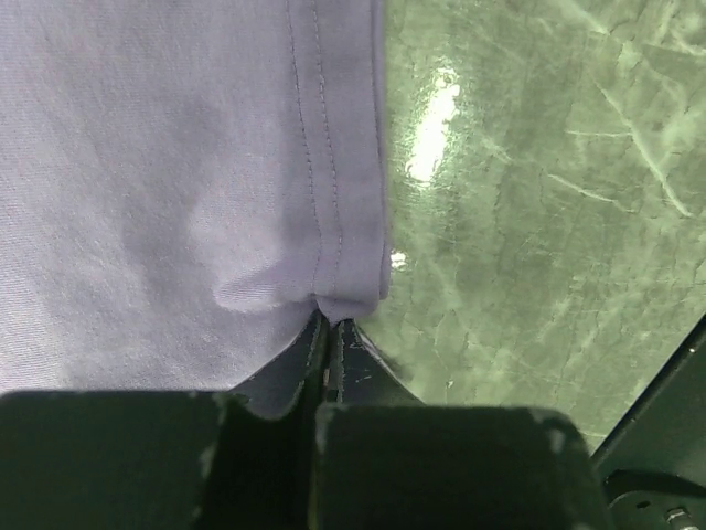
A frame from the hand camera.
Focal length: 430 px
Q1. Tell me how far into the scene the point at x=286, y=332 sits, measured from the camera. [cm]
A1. 14.8

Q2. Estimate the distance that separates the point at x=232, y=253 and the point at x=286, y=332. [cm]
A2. 3.4

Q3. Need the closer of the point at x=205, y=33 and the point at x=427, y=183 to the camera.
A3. point at x=205, y=33

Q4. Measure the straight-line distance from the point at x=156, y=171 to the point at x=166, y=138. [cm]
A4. 1.0

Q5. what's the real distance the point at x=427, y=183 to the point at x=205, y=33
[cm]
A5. 6.9

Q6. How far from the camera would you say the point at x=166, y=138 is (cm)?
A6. 11.4

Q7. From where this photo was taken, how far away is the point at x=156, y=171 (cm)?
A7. 11.9

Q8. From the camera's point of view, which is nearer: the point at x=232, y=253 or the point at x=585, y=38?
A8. point at x=585, y=38

